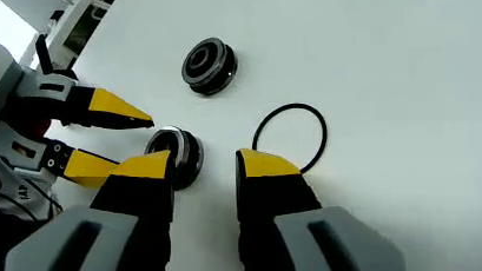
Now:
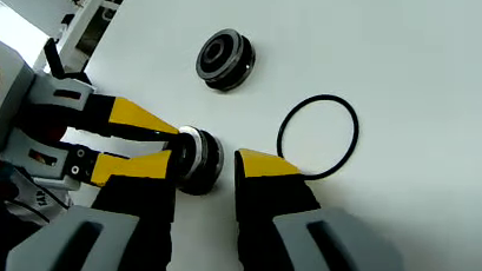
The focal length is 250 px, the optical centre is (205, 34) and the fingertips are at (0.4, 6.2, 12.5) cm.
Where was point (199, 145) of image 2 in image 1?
[181, 144]
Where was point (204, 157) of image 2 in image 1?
[185, 156]
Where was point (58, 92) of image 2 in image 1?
[43, 86]
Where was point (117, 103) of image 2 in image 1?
[96, 94]
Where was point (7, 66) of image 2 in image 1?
out of view
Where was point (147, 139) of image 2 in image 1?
[124, 127]
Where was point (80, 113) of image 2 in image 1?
[63, 104]
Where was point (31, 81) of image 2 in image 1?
[18, 78]
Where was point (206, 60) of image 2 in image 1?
[192, 66]
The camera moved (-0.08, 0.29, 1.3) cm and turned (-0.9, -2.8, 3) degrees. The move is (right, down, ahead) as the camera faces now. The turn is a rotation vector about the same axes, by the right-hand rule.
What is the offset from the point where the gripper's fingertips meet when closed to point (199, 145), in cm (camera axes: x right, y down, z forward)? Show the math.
Same point in image 1: (181, 144)
Lens distortion: small
Without the rotation = (181, 144) rotated by (0.9, 2.8, -3) degrees = (199, 140)
Shift in y = 140 - 145 = -5 px, too small to triangulate
Depth by eye ≈ 13.3 cm
Right of the camera ≈ -0.3 cm
Down from the camera ≈ 6.4 cm
From the fingertips = (right, down, depth) - fingertips = (-0.3, 6.4, 13.3) - (0.4, 6.2, 12.5) = (-0.7, 0.2, 0.8) cm
Would closing now pinch that exact spot? maybe
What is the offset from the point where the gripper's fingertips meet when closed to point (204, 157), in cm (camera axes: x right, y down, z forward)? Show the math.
Same point in image 1: (185, 156)
Lens distortion: too large to triangulate
Depth by eye ≈ 12.8 cm
Right of the camera ≈ 0.0 cm
Down from the camera ≈ 6.9 cm
From the fingertips = (right, down, depth) - fingertips = (0.0, 6.9, 12.8) - (0.4, 6.2, 12.5) = (-0.4, 0.7, 0.3) cm
Would closing now pinch that exact spot? yes
